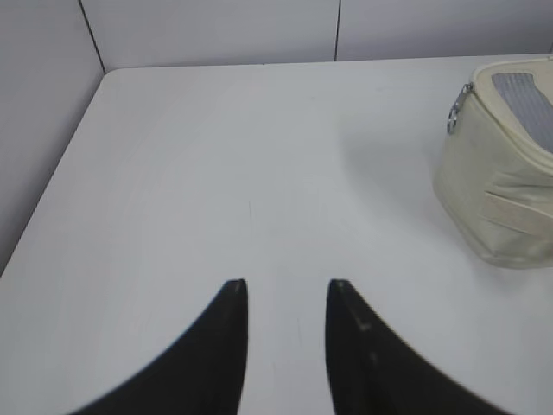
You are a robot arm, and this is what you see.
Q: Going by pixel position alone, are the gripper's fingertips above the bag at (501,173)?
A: no
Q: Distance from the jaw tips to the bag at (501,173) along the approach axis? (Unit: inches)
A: 9.1 in
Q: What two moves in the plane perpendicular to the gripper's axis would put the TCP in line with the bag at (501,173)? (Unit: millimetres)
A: right 178 mm, down 33 mm
